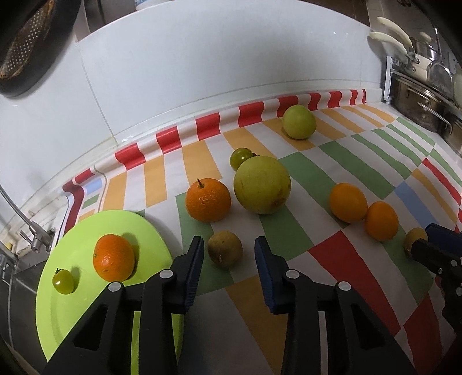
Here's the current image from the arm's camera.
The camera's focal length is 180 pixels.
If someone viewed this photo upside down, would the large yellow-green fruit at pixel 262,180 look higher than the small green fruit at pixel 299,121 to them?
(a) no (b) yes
(b) yes
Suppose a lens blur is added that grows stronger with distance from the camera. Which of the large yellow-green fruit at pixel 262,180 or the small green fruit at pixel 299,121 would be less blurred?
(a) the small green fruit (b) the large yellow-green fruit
(b) the large yellow-green fruit
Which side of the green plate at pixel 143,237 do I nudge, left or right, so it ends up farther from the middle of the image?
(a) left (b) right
(b) right
